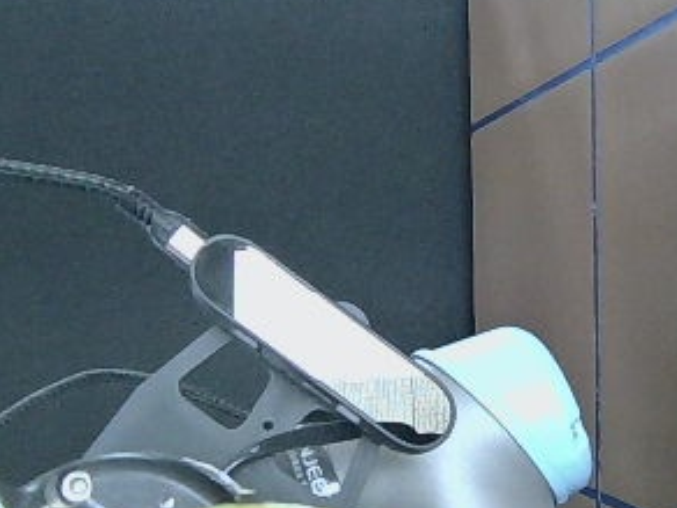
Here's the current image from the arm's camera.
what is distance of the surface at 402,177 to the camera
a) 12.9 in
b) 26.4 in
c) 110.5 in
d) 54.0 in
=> d) 54.0 in
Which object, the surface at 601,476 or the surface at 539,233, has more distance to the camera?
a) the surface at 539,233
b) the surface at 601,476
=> a) the surface at 539,233
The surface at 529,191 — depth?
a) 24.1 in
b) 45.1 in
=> b) 45.1 in
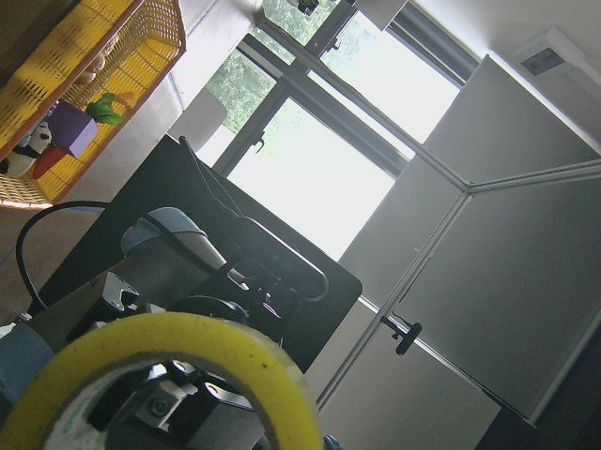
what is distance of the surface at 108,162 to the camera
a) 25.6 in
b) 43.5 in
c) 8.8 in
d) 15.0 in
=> b) 43.5 in
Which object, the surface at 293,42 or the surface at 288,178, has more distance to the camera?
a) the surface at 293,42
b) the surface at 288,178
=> b) the surface at 288,178
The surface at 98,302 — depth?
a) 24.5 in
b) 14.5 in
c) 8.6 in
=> c) 8.6 in
